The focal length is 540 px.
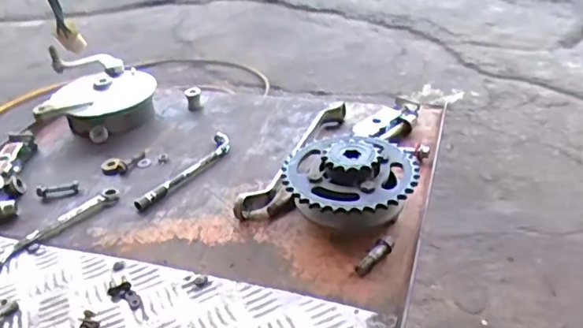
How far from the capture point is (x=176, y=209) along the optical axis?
622 millimetres

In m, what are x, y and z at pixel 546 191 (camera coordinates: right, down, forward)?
(0.614, 0.065, 1.290)

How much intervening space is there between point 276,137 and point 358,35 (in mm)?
1692

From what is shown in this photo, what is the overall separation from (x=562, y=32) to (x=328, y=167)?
6.930ft

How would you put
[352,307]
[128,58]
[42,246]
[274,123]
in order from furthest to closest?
[128,58] → [274,123] → [42,246] → [352,307]

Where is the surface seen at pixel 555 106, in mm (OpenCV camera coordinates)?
(813, -178, 1648)

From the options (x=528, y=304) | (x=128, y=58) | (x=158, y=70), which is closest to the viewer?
(x=528, y=304)

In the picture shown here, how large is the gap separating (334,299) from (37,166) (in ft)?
1.527

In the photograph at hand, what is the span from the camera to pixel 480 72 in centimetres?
185.1

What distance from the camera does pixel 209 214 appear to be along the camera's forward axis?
1.993 feet

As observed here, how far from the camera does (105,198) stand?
0.638 meters

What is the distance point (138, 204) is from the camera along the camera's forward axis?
62.0cm

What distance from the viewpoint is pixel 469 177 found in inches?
51.61

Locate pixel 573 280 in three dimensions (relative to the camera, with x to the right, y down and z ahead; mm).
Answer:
(548, 226, 1043)

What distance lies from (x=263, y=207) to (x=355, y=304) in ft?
0.544

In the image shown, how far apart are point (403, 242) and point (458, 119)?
115.1cm

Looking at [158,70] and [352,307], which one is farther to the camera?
[158,70]

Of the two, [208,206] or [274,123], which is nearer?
[208,206]

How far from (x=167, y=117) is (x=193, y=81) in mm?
1283

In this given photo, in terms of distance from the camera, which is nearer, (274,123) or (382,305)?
(382,305)

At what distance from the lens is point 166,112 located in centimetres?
83.2

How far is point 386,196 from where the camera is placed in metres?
0.518

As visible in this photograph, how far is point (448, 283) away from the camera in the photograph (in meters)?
1.041
